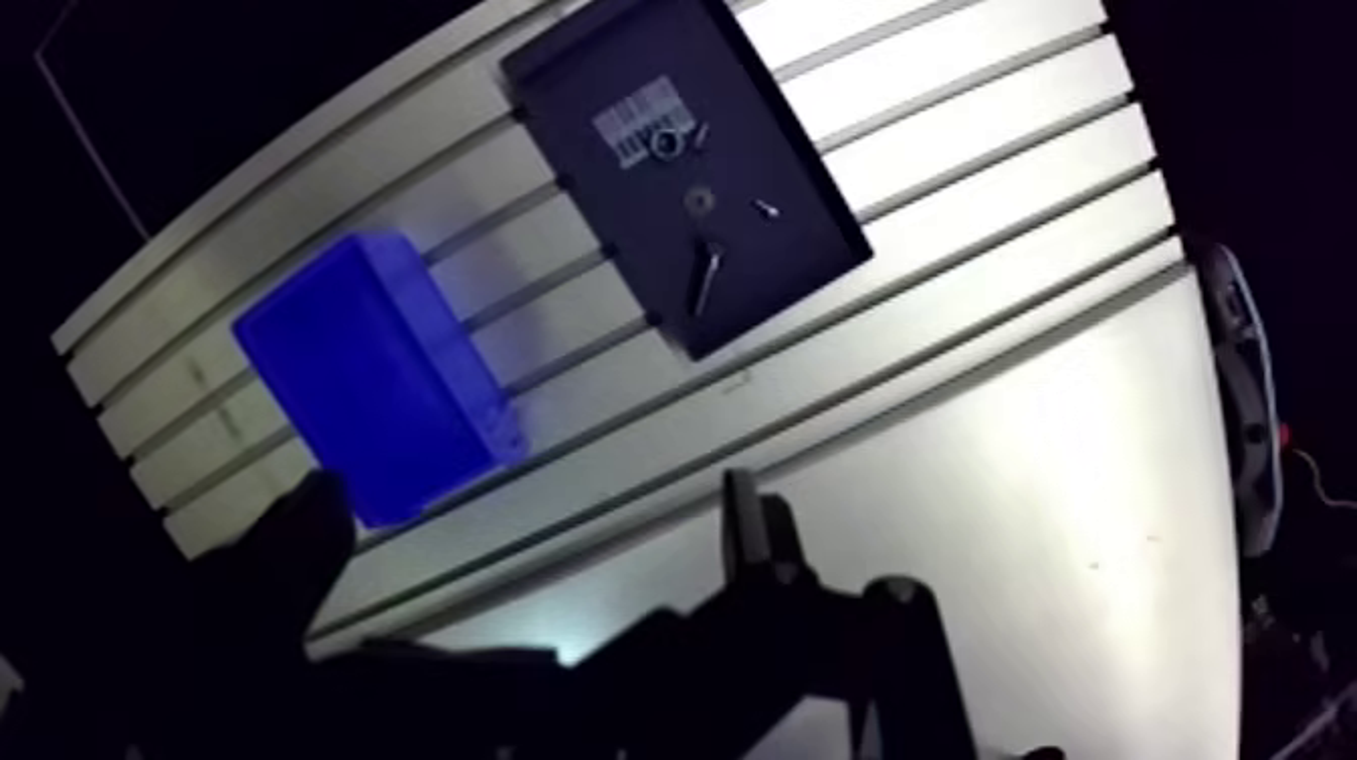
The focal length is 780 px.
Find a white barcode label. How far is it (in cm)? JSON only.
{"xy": [653, 110], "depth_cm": 42.9}
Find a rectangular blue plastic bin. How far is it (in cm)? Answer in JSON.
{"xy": [356, 342], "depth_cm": 47.8}
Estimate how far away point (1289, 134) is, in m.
0.948
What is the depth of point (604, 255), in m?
0.471
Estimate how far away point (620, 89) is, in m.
0.425
